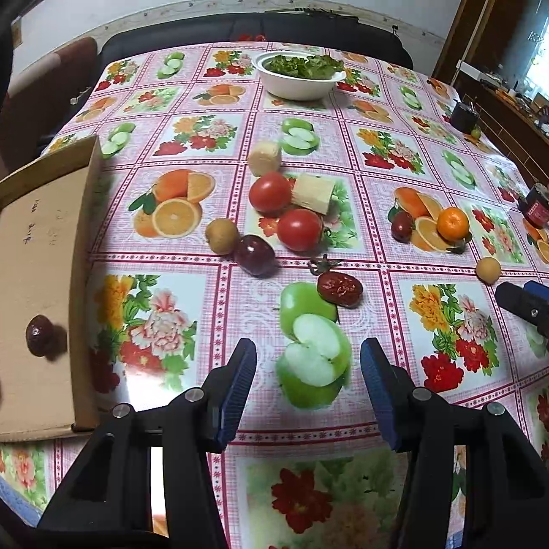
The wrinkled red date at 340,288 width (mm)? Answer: around 22 millimetres
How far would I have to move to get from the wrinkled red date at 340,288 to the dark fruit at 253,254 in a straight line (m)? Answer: around 0.062 metres
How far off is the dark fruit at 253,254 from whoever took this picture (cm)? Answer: around 16.9 centimetres
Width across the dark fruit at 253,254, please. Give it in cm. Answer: around 3.1 centimetres
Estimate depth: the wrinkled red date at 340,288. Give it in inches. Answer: around 6.7 inches
